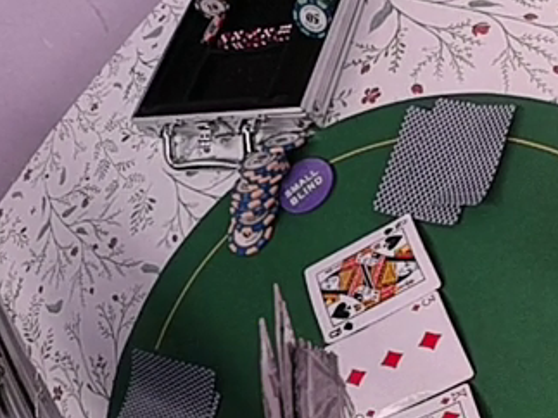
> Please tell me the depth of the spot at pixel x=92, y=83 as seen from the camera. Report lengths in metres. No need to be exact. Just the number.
0.71
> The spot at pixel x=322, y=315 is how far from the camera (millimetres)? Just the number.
385
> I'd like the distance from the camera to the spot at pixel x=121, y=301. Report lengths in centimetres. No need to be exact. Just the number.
50
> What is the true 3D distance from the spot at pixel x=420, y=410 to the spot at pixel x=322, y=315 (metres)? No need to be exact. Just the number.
0.10
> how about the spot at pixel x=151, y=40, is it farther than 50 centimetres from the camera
yes
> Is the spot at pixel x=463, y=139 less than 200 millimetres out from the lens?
no
